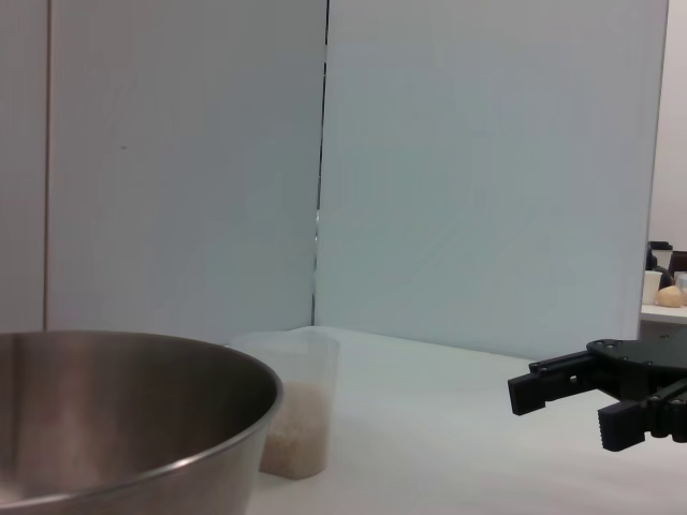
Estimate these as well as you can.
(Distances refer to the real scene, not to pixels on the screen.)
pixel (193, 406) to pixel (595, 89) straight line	568 mm.
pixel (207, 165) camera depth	676 mm.
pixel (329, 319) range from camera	861 mm.
